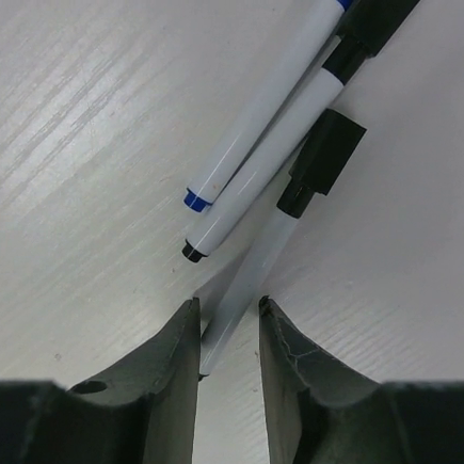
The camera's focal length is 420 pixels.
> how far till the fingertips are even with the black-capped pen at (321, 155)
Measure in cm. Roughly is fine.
2 cm
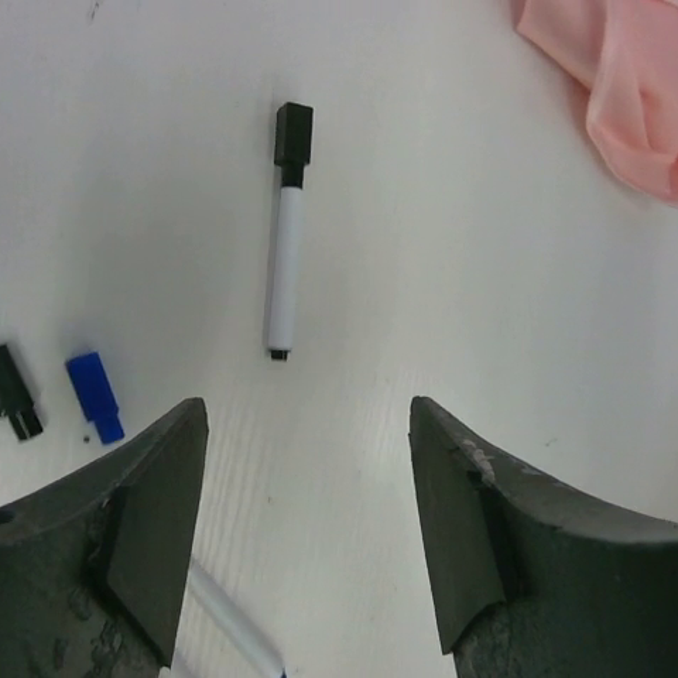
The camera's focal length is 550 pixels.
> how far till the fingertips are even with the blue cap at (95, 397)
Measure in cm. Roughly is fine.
3 cm
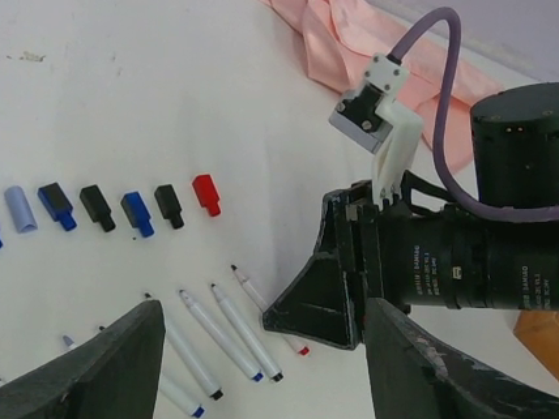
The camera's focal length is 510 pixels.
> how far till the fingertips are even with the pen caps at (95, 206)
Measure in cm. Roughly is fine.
16 cm
